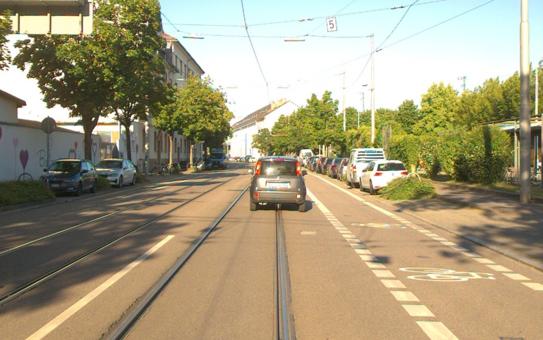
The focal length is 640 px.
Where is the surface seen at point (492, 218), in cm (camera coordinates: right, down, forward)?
(563, 118, 1621)

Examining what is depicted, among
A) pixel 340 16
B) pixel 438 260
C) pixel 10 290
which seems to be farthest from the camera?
pixel 340 16

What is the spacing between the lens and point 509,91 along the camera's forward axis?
214 ft

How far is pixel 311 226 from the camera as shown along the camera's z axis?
47.0 ft

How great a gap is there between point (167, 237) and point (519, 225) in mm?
7978

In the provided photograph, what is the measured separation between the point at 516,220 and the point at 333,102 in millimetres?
52921

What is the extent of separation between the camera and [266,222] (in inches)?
591

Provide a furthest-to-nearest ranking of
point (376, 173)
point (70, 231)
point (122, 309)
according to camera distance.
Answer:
point (376, 173) → point (70, 231) → point (122, 309)

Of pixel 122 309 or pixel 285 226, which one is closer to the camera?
pixel 122 309

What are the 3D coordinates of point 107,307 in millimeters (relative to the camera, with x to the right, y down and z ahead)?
(-1678, 1341, 6651)

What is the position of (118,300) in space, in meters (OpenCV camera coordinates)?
(-1.64, 1.34, 6.98)

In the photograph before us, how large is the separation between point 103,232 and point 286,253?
15.8 ft

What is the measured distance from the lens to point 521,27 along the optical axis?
19.6m

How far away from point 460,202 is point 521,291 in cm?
1393

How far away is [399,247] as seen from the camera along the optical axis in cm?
1140

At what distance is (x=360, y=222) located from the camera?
15.6m

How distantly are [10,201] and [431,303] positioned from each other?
56.8ft

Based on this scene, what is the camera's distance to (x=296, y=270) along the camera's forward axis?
870 centimetres

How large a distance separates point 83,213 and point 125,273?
1016cm

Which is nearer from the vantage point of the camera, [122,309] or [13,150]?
[122,309]

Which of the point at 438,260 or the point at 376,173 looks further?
the point at 376,173

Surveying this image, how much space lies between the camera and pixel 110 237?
493 inches

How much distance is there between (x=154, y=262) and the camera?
946cm
